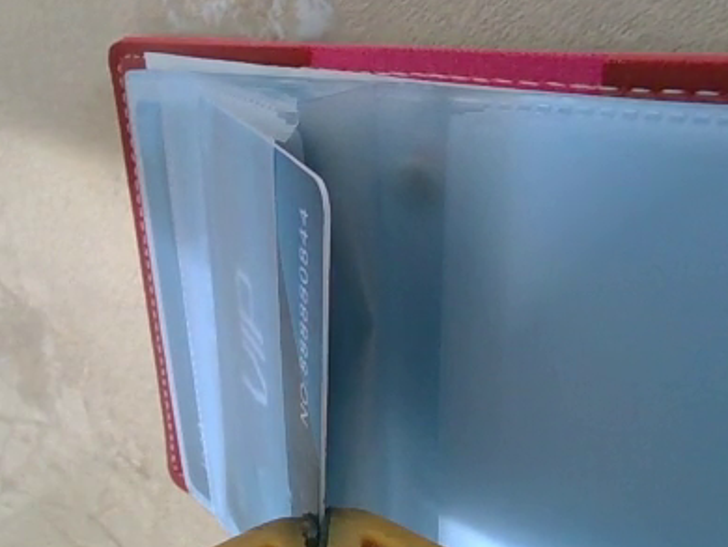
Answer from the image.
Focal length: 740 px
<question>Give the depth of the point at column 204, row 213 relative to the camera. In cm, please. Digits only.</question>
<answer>12.8</answer>
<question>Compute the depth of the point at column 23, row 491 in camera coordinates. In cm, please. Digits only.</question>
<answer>26.0</answer>
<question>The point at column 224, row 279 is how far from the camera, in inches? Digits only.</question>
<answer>4.9</answer>
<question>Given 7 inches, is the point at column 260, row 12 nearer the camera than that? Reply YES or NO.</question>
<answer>YES.</answer>
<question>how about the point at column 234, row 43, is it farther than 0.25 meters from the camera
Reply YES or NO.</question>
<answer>NO.</answer>
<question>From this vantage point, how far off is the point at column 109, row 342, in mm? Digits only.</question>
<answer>186</answer>
